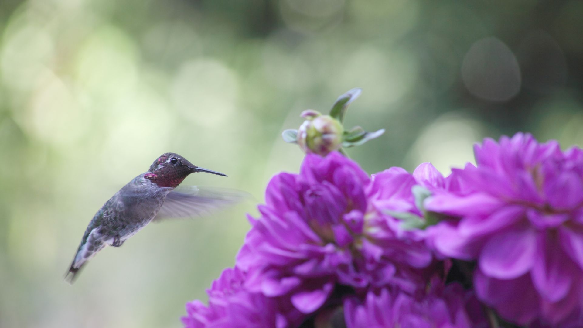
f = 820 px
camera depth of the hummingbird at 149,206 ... 39.0 cm
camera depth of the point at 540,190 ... 22.9 cm
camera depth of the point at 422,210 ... 23.6 cm
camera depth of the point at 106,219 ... 40.8 cm
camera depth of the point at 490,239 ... 22.9 cm
